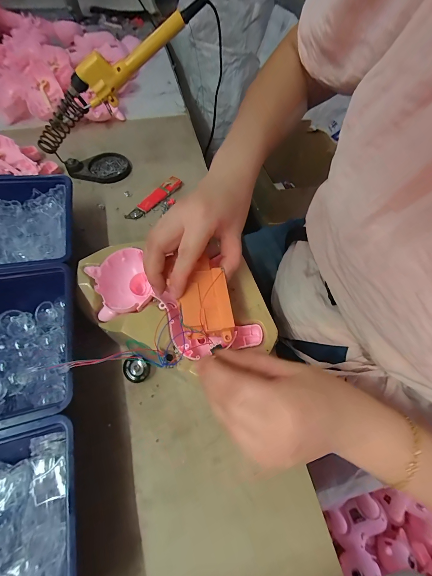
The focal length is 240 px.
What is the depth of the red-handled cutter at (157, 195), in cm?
37.4
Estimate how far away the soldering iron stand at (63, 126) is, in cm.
35.8
